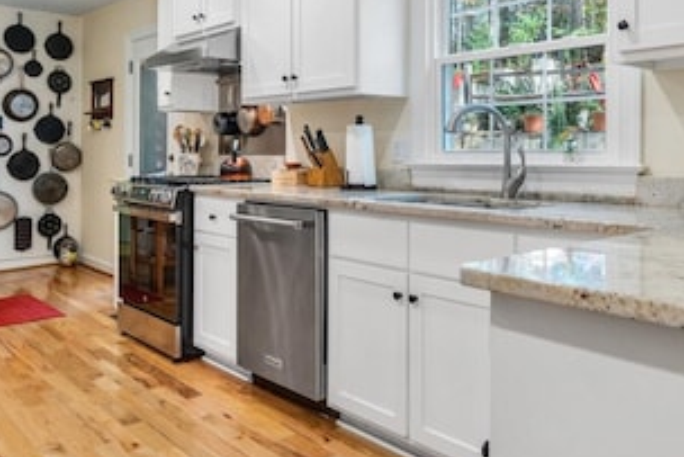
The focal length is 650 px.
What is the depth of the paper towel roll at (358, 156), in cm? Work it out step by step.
Endpoints: (357, 115), (362, 188)
Physical span ≈ 35.7 cm
Span in the image = √((362 − 357)² + (188 − 115)²) = 73 px
Distance from the camera = focal length × physical span / span in the image = 650 × 35.7 / 73 = 317.9 cm
